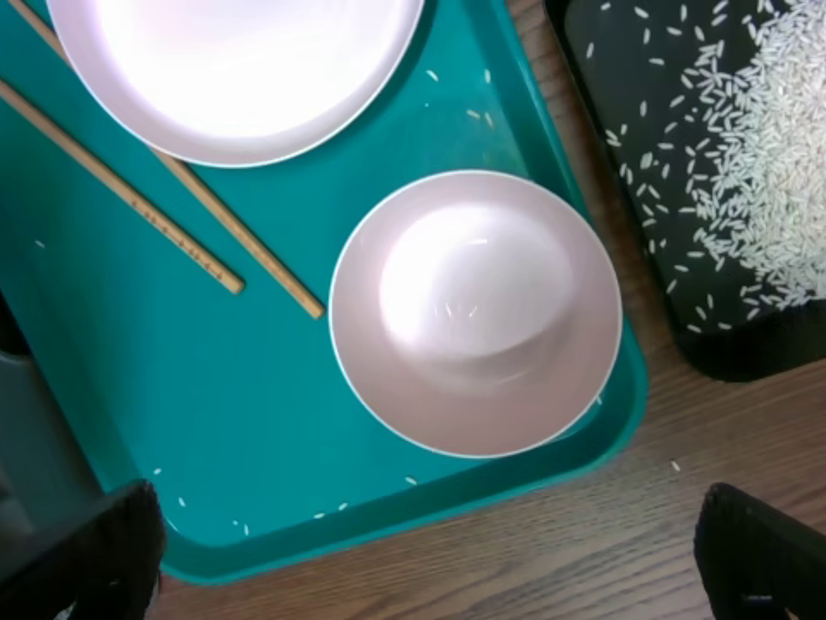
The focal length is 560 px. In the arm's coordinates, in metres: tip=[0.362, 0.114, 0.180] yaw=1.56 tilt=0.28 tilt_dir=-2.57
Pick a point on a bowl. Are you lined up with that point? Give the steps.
Bowl: at (475, 309)
Where the gripper would land: (488, 307)
Error right in the image ≈ -0.006 m
Error up in the image ≈ -0.001 m
Image right, in the arm's axes = (cos(yaw), sin(yaw)) = (cos(1.56), sin(1.56)) = (0.011, 1.000)
Image up, in the arm's axes = (-sin(yaw), cos(yaw)) = (-1.000, 0.011)
Move = error right × image right + error up × image up = -0.006 × (0.011, 1.000) + (-0.001) × (-1.000, 0.011) = (0.001, -0.006) m
New position = tip + move = (0.362, 0.114) + (0.001, -0.006) = (0.363, 0.108) m
Distance to move = √(0.001² + (-0.006)²) = 0.006 m
Lined up (within 0.02 m)? 0.006 < 0.02, so yes
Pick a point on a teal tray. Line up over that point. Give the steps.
Teal tray: at (212, 407)
Where the gripper would land: (488, 307)
Error right in the image ≈ -0.154 m
Error up in the image ≈ -0.065 m
Image right, in the arm's axes = (cos(yaw), sin(yaw)) = (cos(1.56), sin(1.56)) = (0.011, 1.000)
Image up, in the arm's axes = (-sin(yaw), cos(yaw)) = (-1.000, 0.011)
Move = error right × image right + error up × image up = -0.154 × (0.011, 1.000) + (-0.065) × (-1.000, 0.011) = (0.063, -0.155) m
New position = tip + move = (0.362, 0.114) + (0.063, -0.155) = (0.425, -0.041) m
Distance to move = √(0.063² + (-0.155)²) = 0.167 m
Lined up before the move (within 0.02 m)? 0.167 ≥ 0.02, so no
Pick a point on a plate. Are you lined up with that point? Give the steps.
Plate: at (234, 80)
Where the gripper would land: (488, 307)
Error right in the image ≈ -0.128 m
Error up in the image ≈ 0.109 m
Image right, in the arm's axes = (cos(yaw), sin(yaw)) = (cos(1.56), sin(1.56)) = (0.011, 1.000)
Image up, in the arm's axes = (-sin(yaw), cos(yaw)) = (-1.000, 0.011)
Move = error right × image right + error up × image up = -0.128 × (0.011, 1.000) + 0.109 × (-1.000, 0.011) = (-0.110, -0.127) m
New position = tip + move = (0.362, 0.114) + (-0.110, -0.127) = (0.252, -0.013) m
Distance to move = √((-0.110)² + (-0.127)²) = 0.168 m
Lined up (within 0.02 m)? 0.168 ≥ 0.02, so no
